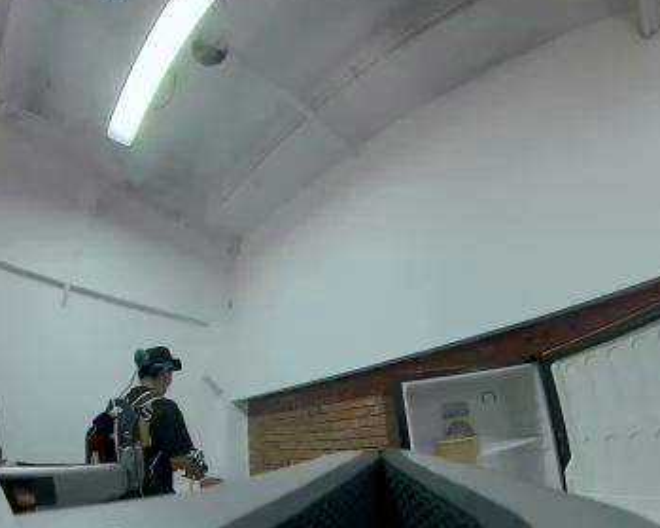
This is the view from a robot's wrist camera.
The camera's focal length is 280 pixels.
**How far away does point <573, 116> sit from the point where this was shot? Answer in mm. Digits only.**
1067

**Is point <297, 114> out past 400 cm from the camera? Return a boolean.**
false

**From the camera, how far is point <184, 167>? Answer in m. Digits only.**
2.384

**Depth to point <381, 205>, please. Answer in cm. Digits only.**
178.0

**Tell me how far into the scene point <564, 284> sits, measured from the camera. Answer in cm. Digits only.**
89.0

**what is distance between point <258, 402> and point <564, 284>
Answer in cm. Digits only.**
227.7

